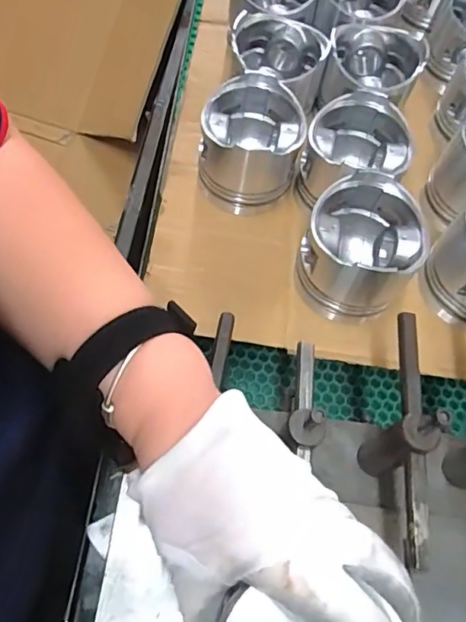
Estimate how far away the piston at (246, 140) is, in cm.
46.3
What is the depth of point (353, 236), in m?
0.376
